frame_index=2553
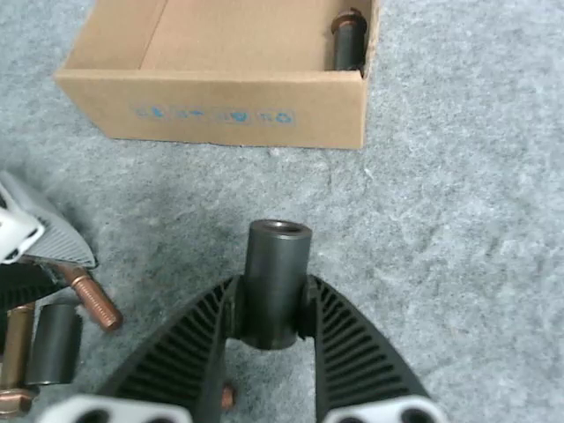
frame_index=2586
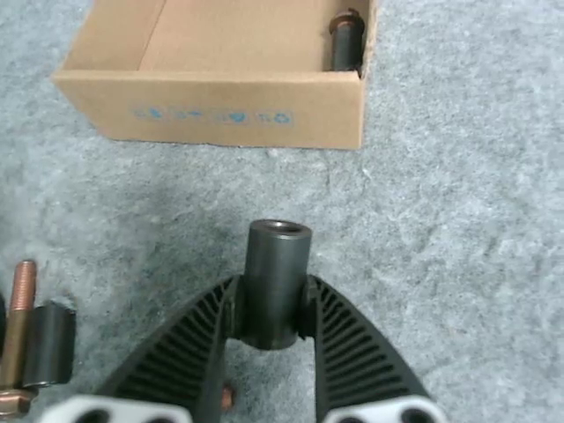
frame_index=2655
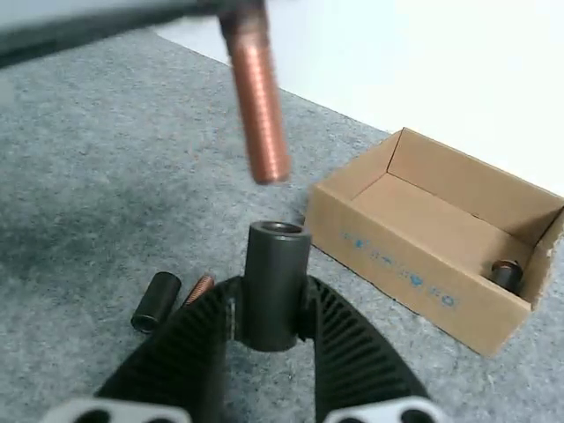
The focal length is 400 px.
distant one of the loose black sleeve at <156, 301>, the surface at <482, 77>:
the surface at <482, 77>
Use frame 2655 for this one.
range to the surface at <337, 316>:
10.6 cm
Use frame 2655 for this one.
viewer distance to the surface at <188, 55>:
58.5 cm
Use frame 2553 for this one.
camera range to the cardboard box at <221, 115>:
19.8 cm
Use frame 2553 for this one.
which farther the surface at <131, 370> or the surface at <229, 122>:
the surface at <229, 122>
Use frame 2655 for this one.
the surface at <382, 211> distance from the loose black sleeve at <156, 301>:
20.4 cm
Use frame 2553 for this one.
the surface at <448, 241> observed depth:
17.9 cm
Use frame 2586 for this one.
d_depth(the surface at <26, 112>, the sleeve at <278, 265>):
14.4 cm
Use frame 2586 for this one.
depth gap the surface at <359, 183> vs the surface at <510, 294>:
3.5 cm
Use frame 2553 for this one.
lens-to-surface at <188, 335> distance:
9.6 cm
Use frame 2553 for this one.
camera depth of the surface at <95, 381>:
17.6 cm
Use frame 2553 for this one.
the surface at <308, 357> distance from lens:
16.6 cm
